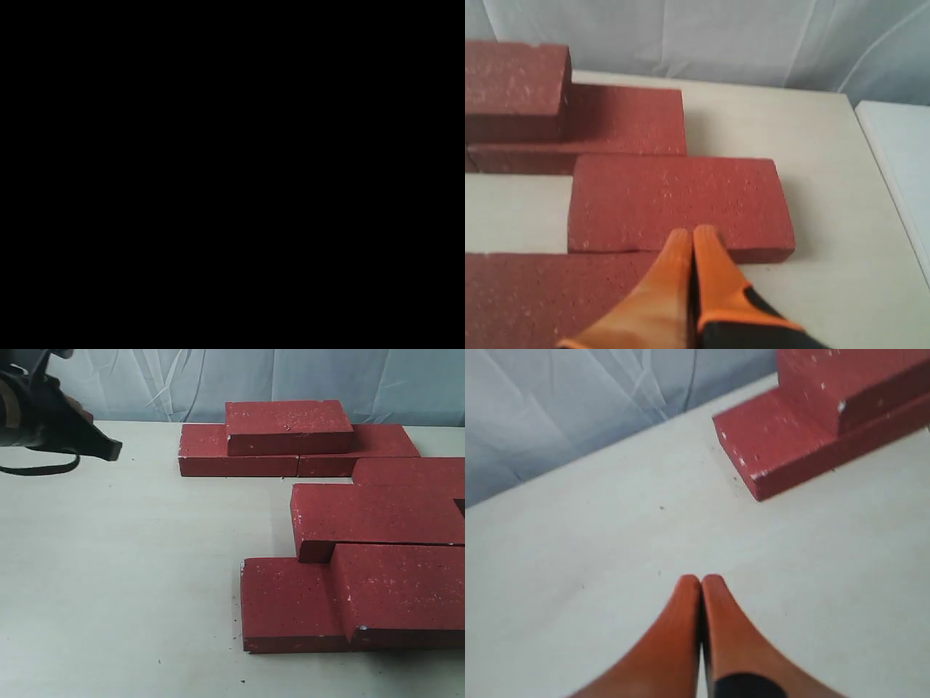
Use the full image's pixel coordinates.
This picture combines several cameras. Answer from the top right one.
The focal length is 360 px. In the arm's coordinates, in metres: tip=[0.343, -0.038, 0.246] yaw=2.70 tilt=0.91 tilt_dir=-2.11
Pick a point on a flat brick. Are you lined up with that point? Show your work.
Flat brick: pixel (675, 197)
Going straight down, the gripper lands at: (651, 335)
Offset right in the image ~ 0.013 m
Offset up in the image ~ 0.130 m
Image right, in the arm's axes = (cos(yaw), sin(yaw)) = (cos(2.70), sin(2.70)) = (-0.904, 0.427)
Image up, in the arm's axes = (-sin(yaw), cos(yaw)) = (-0.427, -0.904)
Move = offset right * image right + offset up * image up = 0.013 * (-0.904, 0.427) + 0.130 * (-0.427, -0.904) = (-0.067, -0.112) m
New position = tip + move = (0.343, -0.038) + (-0.067, -0.112) = (0.276, -0.150) m
Length of the move = sqrt((-0.067)**2 + (-0.112)**2) = 0.131 m
Lined up (within 0.02 m)? 0.131 >= 0.02, so no
